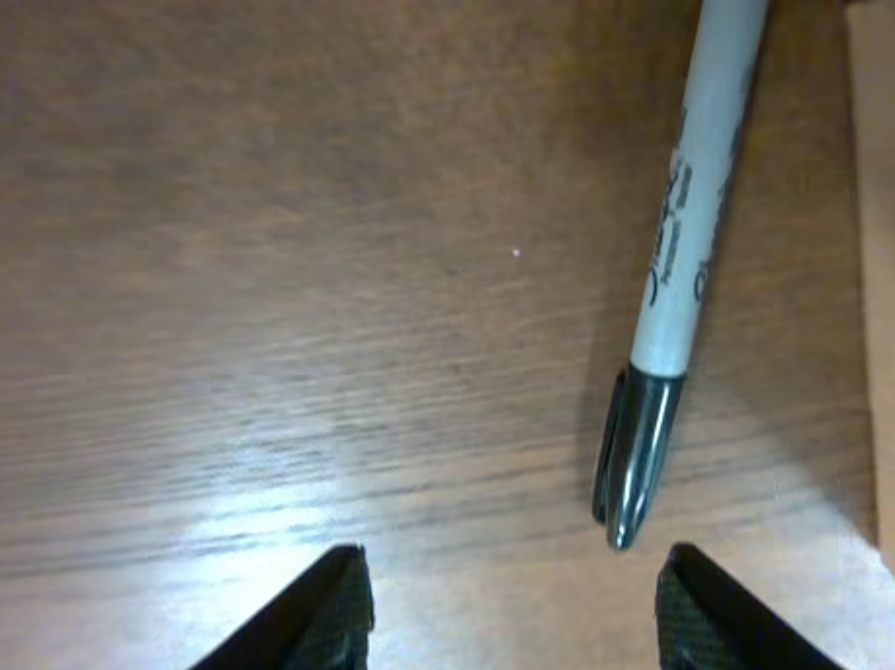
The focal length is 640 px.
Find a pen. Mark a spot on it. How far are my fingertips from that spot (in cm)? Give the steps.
Where the fingertips would meet: pixel (520, 577), depth ≈ 9.5 cm
Pen: pixel (634, 436), depth ≈ 14.6 cm
Forward = object depth - fingertip depth = 14.6 - 9.5 = 5.1 cm
Right of the fingertips ≈ 2.6 cm
Down from the fingertips ≈ -1.5 cm
Total distance = sqrt(forward^2 + right^2 + down^2) = sqrt(5.1^2 + 2.6^2 + (-1.5)^2) = 5.9 cm
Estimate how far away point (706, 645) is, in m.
0.07
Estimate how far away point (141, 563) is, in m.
0.18
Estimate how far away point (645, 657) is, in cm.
18.7
